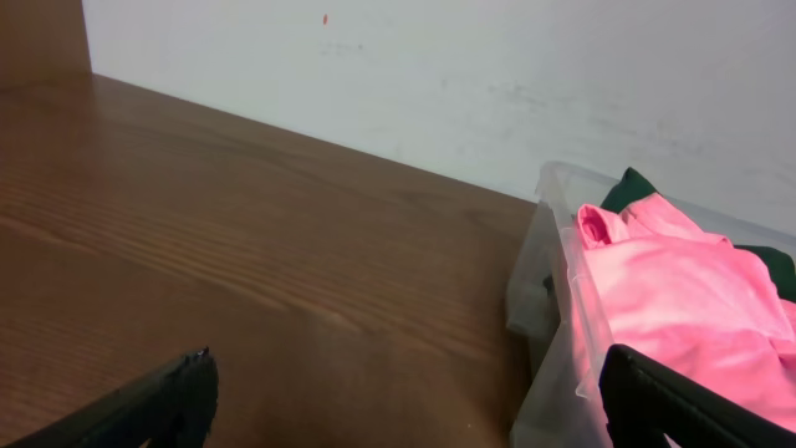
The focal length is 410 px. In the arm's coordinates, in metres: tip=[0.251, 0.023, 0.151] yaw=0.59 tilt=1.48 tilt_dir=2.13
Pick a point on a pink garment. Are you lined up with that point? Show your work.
Pink garment: at (694, 310)
Going straight down, the gripper lands: below the image
Error right in the image ≈ 0.170 m
Error up in the image ≈ 0.092 m
Image right, in the arm's axes = (cos(yaw), sin(yaw)) = (cos(0.59), sin(0.59)) = (0.831, 0.556)
Image up, in the arm's axes = (-sin(yaw), cos(yaw)) = (-0.556, 0.831)
Move = error right * image right + error up * image up = 0.170 * (0.831, 0.556) + 0.092 * (-0.556, 0.831) = (0.090, 0.171) m
New position = tip + move = (0.251, 0.023) + (0.090, 0.171) = (0.341, 0.194) m
Distance to move = sqrt(0.090^2 + 0.171^2) = 0.193 m
Lined up (within 0.02 m)? 0.193 >= 0.02, so no
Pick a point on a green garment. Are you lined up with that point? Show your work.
Green garment: at (634, 187)
Going straight down, the gripper lands: below the image
Error right in the image ≈ 0.209 m
Error up in the image ≈ 0.237 m
Image right, in the arm's axes = (cos(yaw), sin(yaw)) = (cos(0.59), sin(0.59)) = (0.831, 0.556)
Image up, in the arm's axes = (-sin(yaw), cos(yaw)) = (-0.556, 0.831)
Move = error right * image right + error up * image up = 0.209 * (0.831, 0.556) + 0.237 * (-0.556, 0.831) = (0.042, 0.313) m
New position = tip + move = (0.251, 0.023) + (0.042, 0.313) = (0.293, 0.336) m
Distance to move = sqrt(0.042^2 + 0.313^2) = 0.316 m
Lined up (within 0.02 m)? 0.316 >= 0.02, so no
